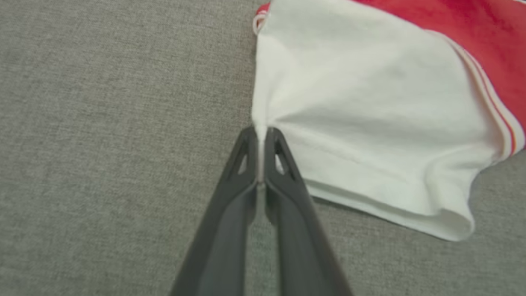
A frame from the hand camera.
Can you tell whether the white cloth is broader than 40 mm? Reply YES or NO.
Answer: YES.
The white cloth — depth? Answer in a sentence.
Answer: I'd estimate 124 mm.
